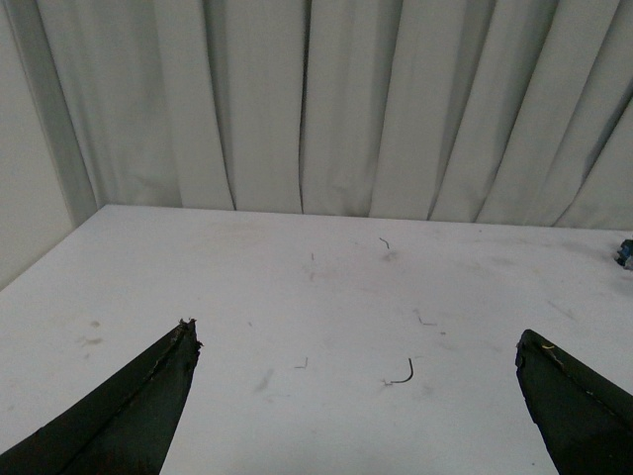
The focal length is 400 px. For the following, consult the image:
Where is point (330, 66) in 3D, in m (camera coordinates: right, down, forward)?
(0.019, -0.250, 0.557)

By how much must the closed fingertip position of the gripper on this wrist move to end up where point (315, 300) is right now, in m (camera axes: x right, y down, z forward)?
(-0.012, 0.053, 0.414)

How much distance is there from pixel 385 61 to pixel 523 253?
0.370 metres

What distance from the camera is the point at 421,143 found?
24.13 inches

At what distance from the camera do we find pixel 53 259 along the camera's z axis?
571 millimetres

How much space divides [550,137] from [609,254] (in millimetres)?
225

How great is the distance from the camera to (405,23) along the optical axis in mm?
518

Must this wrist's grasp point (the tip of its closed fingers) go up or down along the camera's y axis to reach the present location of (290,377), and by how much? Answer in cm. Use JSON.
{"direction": "down", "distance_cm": 11.6}

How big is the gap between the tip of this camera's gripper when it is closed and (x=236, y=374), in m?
0.335

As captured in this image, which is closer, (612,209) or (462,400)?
(462,400)

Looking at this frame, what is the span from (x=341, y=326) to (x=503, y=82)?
1.376ft

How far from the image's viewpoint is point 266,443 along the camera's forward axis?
0.341 metres

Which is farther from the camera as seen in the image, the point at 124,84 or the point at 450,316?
the point at 124,84

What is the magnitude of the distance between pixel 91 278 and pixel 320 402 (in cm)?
36.4

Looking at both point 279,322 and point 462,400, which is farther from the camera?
point 279,322

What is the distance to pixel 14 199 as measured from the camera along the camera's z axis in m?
0.519

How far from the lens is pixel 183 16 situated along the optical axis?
522 mm

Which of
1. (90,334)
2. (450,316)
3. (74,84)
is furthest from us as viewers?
(74,84)

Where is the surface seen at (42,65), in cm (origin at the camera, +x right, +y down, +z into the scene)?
(-38.4, -24.8, 54.6)

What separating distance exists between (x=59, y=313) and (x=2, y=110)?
264 mm

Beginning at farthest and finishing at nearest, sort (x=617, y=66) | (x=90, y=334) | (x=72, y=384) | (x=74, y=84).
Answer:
(x=74, y=84)
(x=617, y=66)
(x=90, y=334)
(x=72, y=384)

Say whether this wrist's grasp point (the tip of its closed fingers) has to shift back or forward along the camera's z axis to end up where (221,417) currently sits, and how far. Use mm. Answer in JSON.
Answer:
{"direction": "forward", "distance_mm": 259}

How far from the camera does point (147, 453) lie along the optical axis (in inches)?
3.11

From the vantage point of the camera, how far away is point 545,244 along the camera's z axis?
0.660 m

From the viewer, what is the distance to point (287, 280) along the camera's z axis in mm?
549

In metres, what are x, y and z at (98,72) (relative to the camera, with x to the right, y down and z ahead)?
(-0.321, -0.250, 0.574)

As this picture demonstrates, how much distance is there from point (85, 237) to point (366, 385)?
501 mm
